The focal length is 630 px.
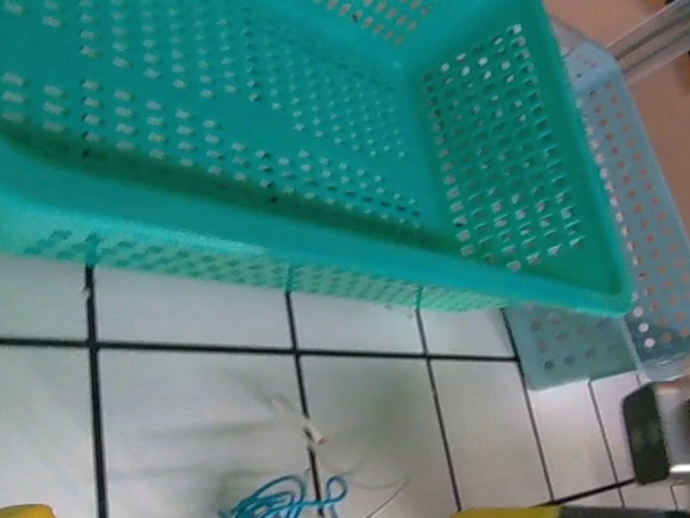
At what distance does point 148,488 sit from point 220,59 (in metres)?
0.23

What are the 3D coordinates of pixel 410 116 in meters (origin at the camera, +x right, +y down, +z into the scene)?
(0.048, -0.101, 0.459)

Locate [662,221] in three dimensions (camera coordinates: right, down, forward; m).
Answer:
(0.283, -0.033, 0.554)

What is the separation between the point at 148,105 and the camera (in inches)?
12.01

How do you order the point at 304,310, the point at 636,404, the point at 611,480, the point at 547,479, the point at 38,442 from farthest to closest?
the point at 611,480, the point at 547,479, the point at 304,310, the point at 636,404, the point at 38,442

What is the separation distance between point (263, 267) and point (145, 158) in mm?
86

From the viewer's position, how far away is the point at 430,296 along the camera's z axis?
1.098ft

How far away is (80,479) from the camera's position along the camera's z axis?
22.0 cm

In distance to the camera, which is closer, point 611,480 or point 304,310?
point 304,310

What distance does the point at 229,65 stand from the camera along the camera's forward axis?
1.160ft

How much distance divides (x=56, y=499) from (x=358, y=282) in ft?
0.49

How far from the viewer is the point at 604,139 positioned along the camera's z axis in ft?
1.95

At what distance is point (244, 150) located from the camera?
1.112ft

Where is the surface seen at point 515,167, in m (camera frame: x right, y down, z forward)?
(0.111, -0.059, 0.409)

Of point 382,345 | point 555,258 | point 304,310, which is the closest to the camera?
point 304,310

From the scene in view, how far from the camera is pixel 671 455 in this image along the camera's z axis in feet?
0.80

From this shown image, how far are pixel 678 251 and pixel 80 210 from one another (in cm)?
53.2

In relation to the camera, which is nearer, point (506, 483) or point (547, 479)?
point (506, 483)

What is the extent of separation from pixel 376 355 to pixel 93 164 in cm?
17.2

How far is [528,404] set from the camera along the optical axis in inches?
16.97

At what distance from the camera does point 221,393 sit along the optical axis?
272mm

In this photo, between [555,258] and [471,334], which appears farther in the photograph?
[471,334]

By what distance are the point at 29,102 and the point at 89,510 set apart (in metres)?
0.16
